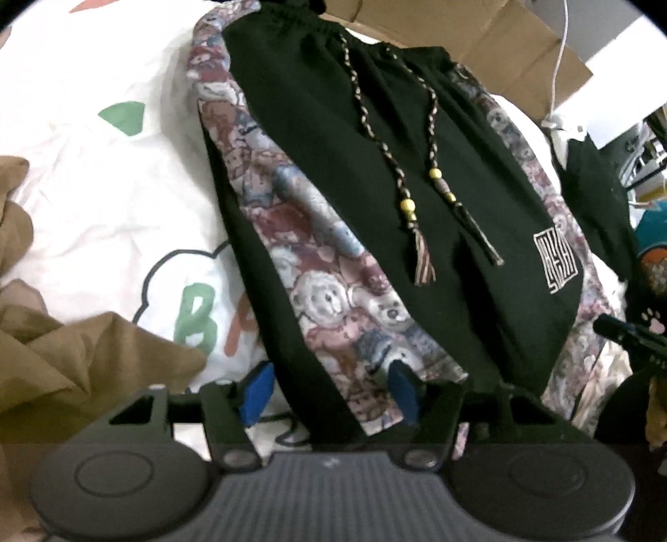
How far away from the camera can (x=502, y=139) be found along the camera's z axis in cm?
34.0

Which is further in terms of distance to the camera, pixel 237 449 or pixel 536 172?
pixel 536 172

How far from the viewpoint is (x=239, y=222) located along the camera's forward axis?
7.10 inches

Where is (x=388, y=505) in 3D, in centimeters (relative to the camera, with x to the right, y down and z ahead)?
(1.0, 3.7, 4.5)

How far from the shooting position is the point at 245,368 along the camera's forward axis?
0.169 metres

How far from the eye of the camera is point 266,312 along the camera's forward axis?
168 millimetres

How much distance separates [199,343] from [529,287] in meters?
0.294

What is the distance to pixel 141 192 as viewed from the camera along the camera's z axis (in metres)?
0.174

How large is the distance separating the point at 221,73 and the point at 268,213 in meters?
0.123

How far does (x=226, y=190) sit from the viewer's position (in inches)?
7.28

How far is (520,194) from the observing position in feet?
0.987

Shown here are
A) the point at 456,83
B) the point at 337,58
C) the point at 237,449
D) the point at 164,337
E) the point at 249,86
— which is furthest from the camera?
the point at 456,83

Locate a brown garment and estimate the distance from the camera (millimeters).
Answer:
(75,367), 110 millimeters

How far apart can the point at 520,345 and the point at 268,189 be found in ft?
0.734

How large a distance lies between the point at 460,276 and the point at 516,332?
68 millimetres

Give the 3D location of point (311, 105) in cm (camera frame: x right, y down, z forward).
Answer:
(-1.7, -16.1, 22.9)

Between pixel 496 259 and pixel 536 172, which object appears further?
pixel 536 172

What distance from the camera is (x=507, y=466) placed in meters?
0.050
